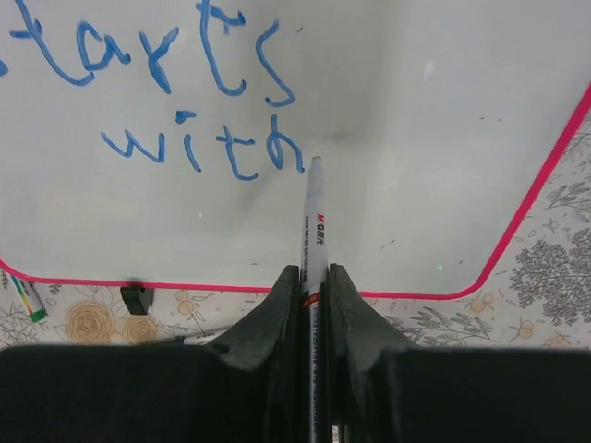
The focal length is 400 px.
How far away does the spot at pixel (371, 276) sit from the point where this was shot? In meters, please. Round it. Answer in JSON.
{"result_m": 0.28}

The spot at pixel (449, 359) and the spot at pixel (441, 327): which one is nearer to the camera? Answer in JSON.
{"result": "spot at pixel (449, 359)"}

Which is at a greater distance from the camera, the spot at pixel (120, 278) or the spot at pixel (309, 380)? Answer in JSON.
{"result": "spot at pixel (120, 278)"}

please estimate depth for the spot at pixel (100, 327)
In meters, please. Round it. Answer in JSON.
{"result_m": 0.33}

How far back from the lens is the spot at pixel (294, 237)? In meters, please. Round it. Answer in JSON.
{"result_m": 0.25}

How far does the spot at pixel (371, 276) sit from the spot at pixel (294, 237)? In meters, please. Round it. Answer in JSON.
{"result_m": 0.07}

